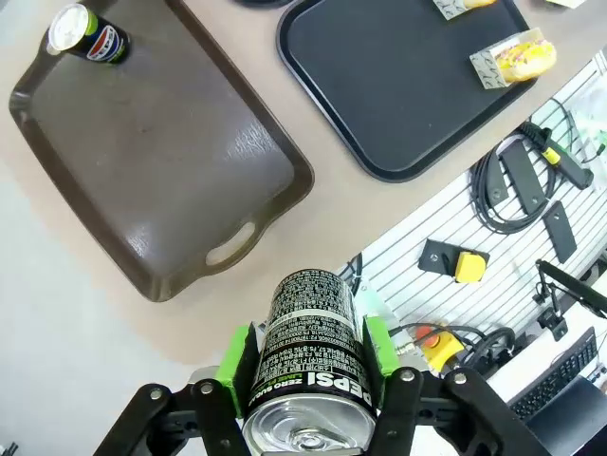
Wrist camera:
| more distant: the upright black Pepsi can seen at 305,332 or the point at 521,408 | The point at 521,408 |
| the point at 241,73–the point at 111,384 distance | 56.8 centimetres |
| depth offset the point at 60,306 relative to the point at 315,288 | 29.7 centimetres |
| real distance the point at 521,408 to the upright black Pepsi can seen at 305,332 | 93.9 centimetres |
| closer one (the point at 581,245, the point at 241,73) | The point at 241,73 |
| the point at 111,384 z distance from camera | 52.6 centimetres |
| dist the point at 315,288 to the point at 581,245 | 86.0 centimetres |
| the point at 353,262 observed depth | 61.3 centimetres |
